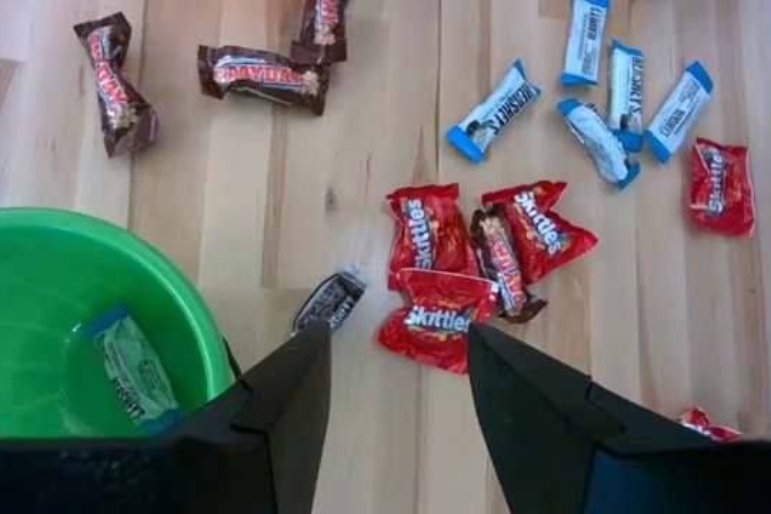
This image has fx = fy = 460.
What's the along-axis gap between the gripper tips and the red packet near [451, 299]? 21.1cm
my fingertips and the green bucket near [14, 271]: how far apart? 22.2cm
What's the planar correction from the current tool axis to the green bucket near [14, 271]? 18.5cm left, 2.9cm down
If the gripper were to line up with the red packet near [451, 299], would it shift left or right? right
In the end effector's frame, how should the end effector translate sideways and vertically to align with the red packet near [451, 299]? 5.6cm right, 8.5cm down
